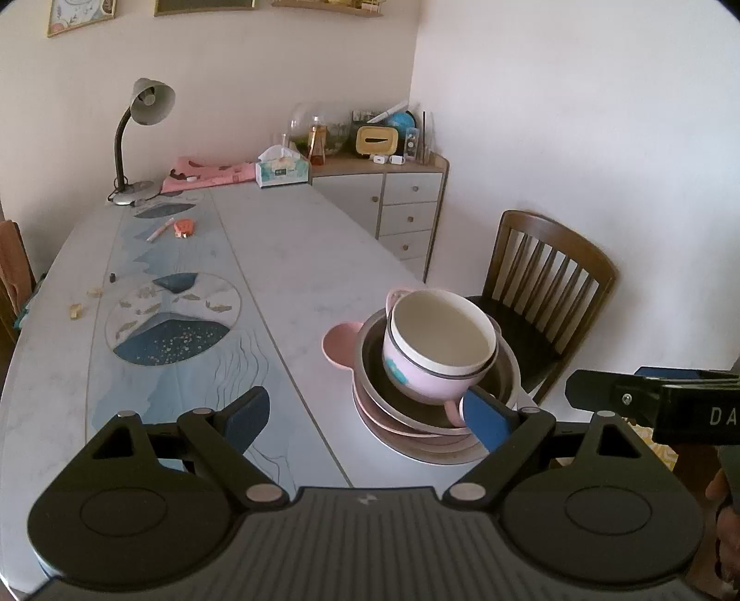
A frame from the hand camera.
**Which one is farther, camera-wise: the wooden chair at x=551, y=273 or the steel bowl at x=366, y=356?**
The wooden chair is farther.

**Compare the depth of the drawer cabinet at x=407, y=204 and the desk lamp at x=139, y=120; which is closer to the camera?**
The desk lamp sits closer.

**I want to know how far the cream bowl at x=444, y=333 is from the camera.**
Around 350 mm.

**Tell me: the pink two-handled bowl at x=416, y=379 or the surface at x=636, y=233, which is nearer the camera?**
The pink two-handled bowl at x=416, y=379 is closer.

